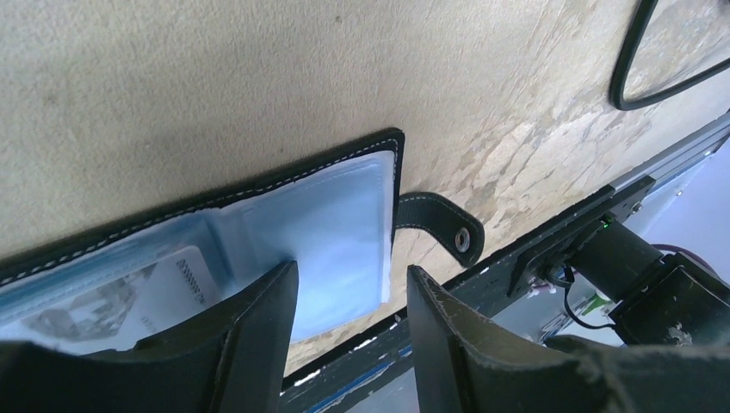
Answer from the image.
Scanning sideways across the image, starting from which edge, left or right, would the credit card at (176, 288) turn up later?
right
If I draw an arrow from the credit card at (176, 288) to the gripper, does it point left or right?
right
